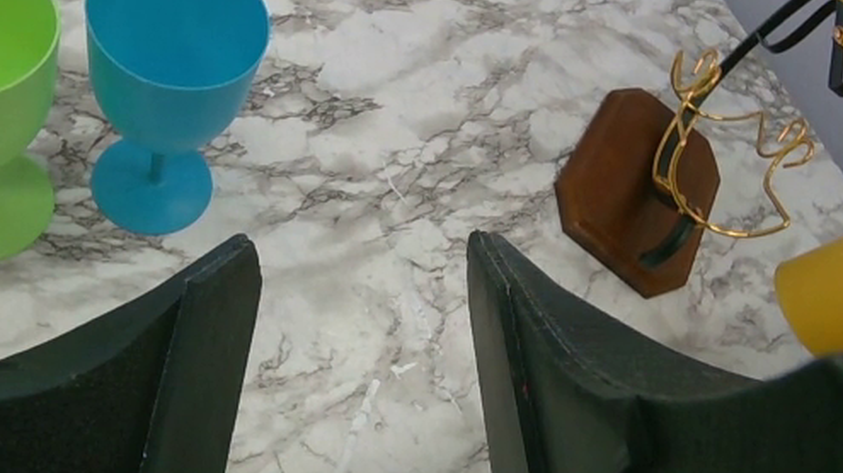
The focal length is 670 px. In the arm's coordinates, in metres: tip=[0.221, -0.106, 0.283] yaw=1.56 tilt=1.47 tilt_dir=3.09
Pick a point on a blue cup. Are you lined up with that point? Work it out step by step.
Blue cup: at (177, 26)
Where the gripper would land if lowered straight down: (194, 456)
Gap right in the image ~ -0.055 m
Gap up in the image ~ 0.189 m
Image right, in the arm's axes = (cos(yaw), sin(yaw)) = (cos(1.56), sin(1.56)) = (0.011, 1.000)
Image up, in the arm's axes = (-sin(yaw), cos(yaw)) = (-1.000, 0.011)
Move = gap right * image right + gap up * image up = -0.055 * (0.011, 1.000) + 0.189 * (-1.000, 0.011) = (-0.190, -0.053) m
New position = tip + move = (0.221, -0.106) + (-0.190, -0.053) = (0.031, -0.159) m
Length of the move = sqrt((-0.190)**2 + (-0.053)**2) = 0.197 m
Lined up (within 0.02 m)? 0.197 >= 0.02, so no
